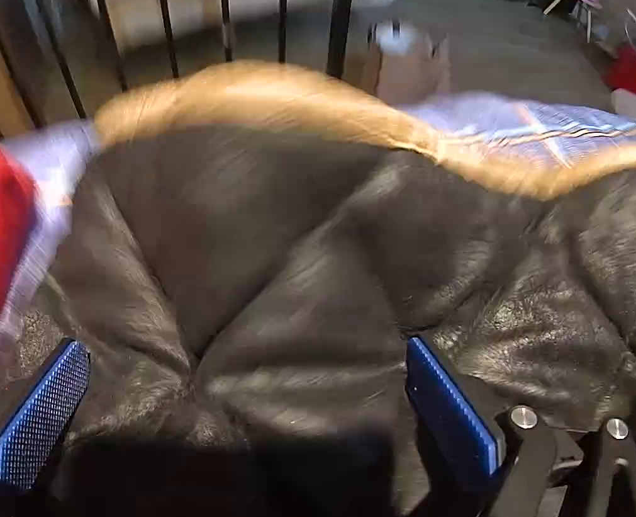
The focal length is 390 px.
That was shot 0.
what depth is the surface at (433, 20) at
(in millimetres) approx. 1522 millimetres
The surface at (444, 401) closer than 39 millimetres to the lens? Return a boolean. false
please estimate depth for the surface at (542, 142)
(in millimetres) approx. 325 millimetres
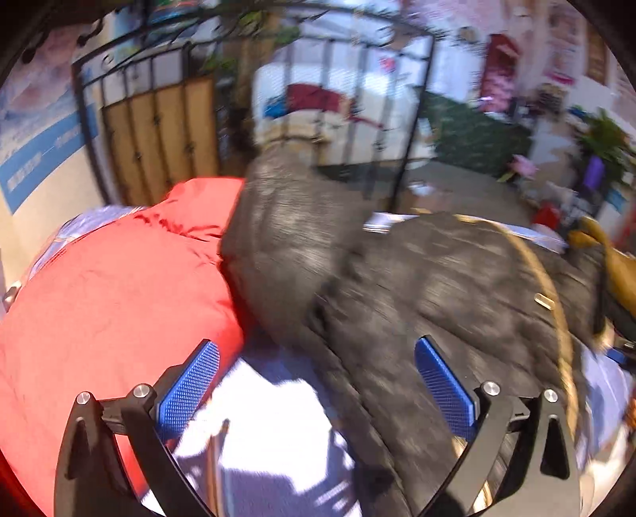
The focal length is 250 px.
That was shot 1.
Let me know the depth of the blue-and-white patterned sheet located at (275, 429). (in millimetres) approx. 197 millimetres
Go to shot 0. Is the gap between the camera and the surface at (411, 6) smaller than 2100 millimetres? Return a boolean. true
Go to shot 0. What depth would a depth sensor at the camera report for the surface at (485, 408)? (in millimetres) approx. 77 millimetres
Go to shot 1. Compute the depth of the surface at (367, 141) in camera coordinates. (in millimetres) approx. 1254 millimetres
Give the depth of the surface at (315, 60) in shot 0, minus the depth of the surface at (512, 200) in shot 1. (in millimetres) -663 millimetres
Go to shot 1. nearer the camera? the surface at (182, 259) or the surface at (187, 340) the surface at (187, 340)
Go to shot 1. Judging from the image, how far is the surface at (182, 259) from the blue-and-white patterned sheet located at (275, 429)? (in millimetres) approx. 188 millimetres
